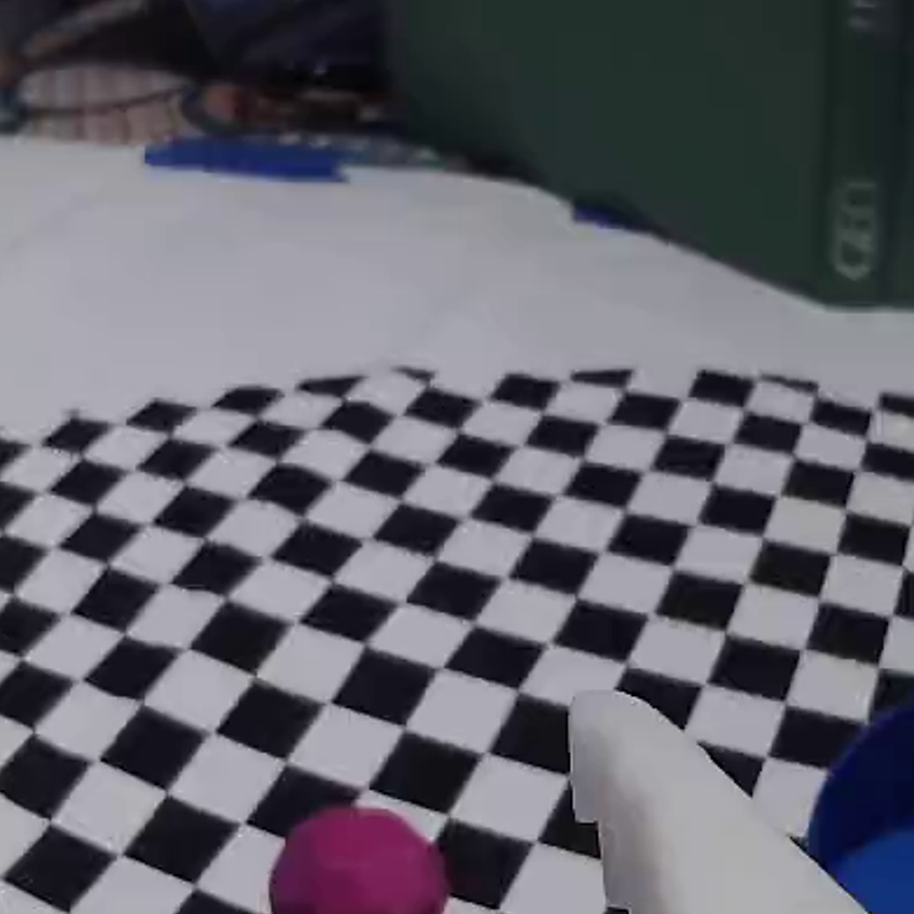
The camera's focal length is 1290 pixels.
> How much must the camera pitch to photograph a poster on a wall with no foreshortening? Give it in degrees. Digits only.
34
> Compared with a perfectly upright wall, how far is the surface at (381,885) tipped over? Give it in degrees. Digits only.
60
